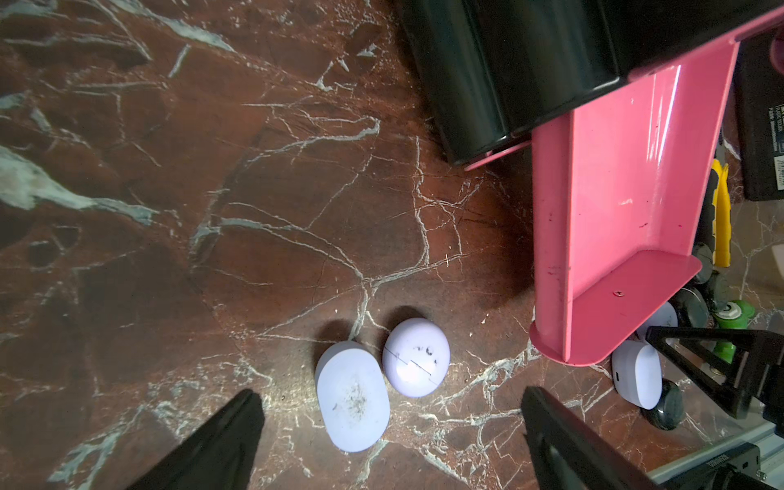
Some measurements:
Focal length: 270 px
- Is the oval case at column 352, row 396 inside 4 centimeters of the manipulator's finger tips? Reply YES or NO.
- NO
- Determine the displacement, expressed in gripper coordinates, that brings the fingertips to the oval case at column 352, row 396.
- left by 2.3 centimeters, then down by 6.0 centimeters, then forward by 4.4 centimeters
